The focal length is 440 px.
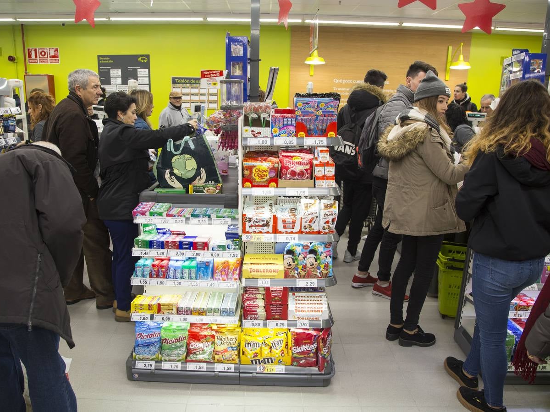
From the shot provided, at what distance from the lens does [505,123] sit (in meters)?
2.15

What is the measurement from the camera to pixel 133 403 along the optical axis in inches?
101

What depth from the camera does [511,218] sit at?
6.92ft

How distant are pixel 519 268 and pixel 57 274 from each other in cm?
215

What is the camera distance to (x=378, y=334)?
3497 mm

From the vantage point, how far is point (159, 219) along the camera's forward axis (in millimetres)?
2750

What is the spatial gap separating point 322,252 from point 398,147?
843 mm

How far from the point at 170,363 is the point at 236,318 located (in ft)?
1.64

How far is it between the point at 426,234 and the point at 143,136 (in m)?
2.04

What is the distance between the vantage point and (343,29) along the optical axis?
9.60 metres

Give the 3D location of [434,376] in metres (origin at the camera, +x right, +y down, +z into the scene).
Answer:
(1.07, 1.14, 2.95)

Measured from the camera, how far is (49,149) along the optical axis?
1.86 m

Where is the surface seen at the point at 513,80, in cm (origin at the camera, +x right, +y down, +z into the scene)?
(214, -113, 400)

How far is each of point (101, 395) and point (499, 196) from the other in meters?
2.50

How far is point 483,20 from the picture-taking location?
387 centimetres

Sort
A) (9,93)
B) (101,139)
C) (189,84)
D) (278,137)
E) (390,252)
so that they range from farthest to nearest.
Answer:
1. (189,84)
2. (9,93)
3. (390,252)
4. (101,139)
5. (278,137)

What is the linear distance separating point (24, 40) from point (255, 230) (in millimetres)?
9728

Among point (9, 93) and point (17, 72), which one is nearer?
point (9, 93)

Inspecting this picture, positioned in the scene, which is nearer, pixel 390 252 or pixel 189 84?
pixel 390 252

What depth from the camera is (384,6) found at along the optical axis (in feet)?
26.2

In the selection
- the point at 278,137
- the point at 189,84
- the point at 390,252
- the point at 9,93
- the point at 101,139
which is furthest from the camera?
the point at 189,84

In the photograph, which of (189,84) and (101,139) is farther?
(189,84)

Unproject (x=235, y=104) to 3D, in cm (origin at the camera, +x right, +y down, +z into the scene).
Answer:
(-27, -68, 292)
